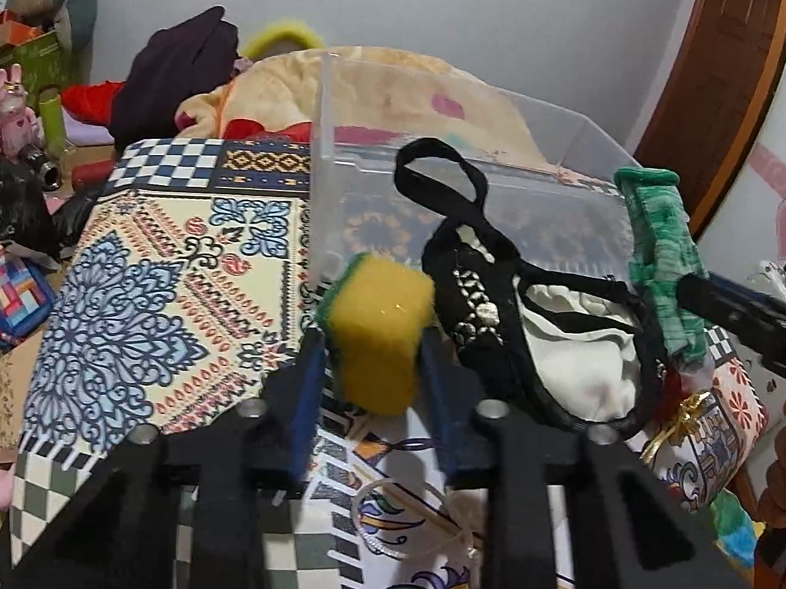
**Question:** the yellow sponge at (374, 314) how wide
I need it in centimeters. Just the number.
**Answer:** 3.1

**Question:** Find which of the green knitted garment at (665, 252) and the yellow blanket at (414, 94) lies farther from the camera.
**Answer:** yellow blanket

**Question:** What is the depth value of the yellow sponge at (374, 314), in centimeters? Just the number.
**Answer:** 10.5

